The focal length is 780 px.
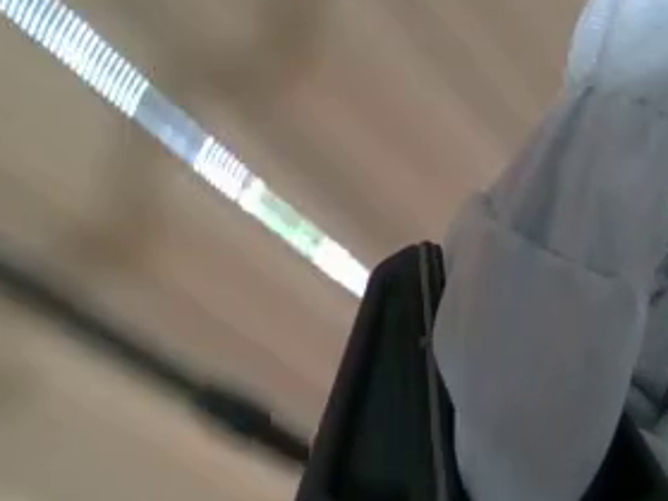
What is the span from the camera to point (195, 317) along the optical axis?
2.710ft

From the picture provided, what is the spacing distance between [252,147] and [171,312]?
0.196 meters

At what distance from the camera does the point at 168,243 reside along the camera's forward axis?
78.4cm

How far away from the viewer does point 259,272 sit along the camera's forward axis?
31.98 inches

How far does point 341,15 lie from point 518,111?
0.228 meters

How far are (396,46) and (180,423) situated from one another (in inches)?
17.92

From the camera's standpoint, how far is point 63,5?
63.0 cm

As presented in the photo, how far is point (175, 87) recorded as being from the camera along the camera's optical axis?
2.225 ft

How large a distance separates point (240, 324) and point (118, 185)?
20.1 cm

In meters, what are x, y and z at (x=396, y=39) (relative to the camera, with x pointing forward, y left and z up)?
(0.741, -0.057, 0.193)

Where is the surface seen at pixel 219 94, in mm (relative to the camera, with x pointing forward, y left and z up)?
(697, 97, 133)

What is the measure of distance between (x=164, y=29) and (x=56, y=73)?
0.090 m

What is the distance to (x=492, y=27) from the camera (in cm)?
77.8

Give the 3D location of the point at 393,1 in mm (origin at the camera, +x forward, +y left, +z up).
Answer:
(725, -53, 222)

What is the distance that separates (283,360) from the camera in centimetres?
90.2

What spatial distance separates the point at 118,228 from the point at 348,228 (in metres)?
0.219

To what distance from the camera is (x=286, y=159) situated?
2.451 ft

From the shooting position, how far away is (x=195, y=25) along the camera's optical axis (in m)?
0.682
